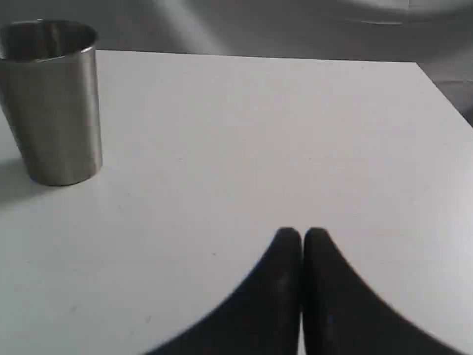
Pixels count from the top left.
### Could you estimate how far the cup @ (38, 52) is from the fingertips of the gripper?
approx. 370 mm

